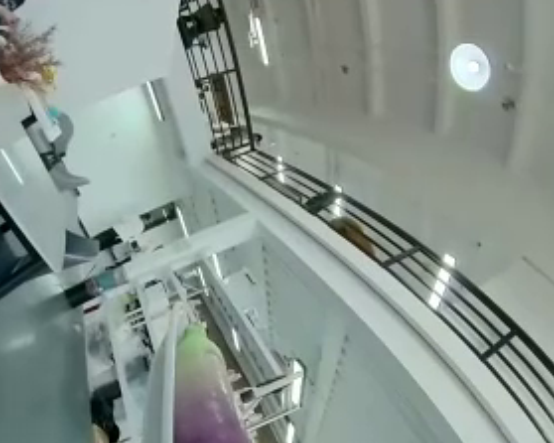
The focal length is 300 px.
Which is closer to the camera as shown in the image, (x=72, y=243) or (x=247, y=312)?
(x=72, y=243)

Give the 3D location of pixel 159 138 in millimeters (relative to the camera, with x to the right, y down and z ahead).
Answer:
(-2339, -1875, 6256)

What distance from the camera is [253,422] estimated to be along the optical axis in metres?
2.290

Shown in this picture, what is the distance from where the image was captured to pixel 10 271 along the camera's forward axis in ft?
2.938

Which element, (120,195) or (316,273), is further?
(120,195)

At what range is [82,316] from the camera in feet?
10.115

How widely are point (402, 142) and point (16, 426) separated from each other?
23.302 feet

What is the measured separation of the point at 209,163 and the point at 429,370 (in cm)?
482.5

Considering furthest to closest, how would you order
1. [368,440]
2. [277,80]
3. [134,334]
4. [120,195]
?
[277,80]
[120,195]
[368,440]
[134,334]

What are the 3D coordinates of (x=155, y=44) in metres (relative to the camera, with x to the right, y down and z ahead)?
(-1.260, -2.223, 3.442)

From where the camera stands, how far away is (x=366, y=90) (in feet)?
21.633

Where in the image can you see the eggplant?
[211,416]

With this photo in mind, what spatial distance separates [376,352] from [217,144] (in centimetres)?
496.6

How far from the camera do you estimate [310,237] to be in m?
3.580

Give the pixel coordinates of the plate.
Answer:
(167,380)

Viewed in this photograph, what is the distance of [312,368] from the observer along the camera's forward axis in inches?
167.91

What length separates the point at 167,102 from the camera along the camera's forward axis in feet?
17.662

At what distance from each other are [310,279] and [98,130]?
5045 mm

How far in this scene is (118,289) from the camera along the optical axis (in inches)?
121.41
